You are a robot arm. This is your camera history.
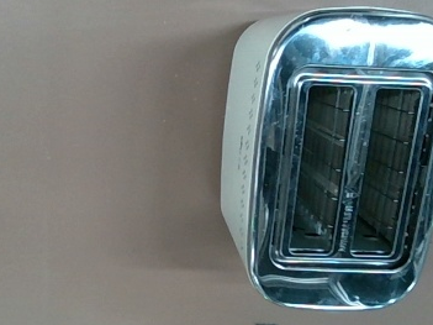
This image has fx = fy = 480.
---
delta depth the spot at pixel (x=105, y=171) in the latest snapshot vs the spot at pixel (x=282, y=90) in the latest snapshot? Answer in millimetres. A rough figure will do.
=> ~174mm
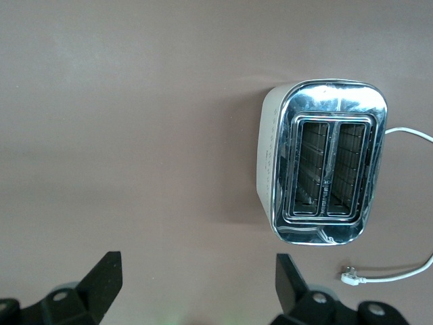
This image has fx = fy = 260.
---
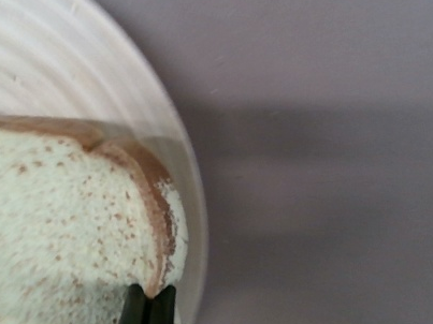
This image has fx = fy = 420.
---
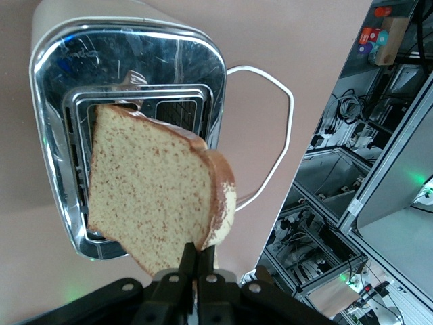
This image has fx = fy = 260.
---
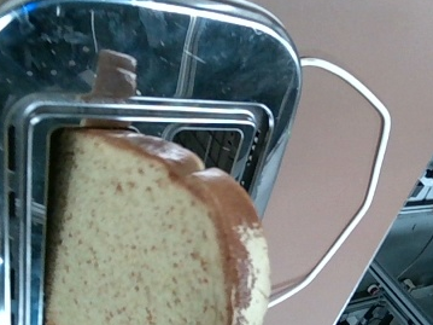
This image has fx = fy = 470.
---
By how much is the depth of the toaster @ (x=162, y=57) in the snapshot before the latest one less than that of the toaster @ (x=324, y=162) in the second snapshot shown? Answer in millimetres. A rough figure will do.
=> 188mm
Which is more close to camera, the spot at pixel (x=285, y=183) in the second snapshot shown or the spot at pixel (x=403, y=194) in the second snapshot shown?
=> The spot at pixel (x=285, y=183) in the second snapshot shown
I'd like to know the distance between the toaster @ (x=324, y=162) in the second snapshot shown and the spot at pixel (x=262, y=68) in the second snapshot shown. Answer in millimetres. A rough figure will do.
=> ~237mm
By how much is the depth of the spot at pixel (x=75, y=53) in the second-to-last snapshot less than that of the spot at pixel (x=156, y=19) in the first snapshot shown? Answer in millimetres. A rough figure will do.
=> 347mm
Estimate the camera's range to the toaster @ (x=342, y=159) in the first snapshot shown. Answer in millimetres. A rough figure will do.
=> ~406mm
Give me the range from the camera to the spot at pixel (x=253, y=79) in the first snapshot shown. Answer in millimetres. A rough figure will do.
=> ~408mm
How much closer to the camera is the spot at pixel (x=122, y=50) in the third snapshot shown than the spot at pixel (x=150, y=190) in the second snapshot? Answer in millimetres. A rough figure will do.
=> 399mm
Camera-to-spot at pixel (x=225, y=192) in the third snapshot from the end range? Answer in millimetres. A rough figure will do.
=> ~232mm
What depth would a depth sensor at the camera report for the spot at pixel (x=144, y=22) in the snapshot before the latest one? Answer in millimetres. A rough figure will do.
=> ~181mm
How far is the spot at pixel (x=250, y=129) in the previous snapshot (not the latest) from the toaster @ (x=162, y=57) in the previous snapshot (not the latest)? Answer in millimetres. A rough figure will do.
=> ~365mm
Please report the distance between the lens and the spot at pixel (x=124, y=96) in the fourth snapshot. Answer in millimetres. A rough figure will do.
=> ~196mm
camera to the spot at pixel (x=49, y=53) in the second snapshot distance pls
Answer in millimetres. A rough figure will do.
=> ~501mm
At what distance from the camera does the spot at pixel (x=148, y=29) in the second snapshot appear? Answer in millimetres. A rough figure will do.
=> ~493mm
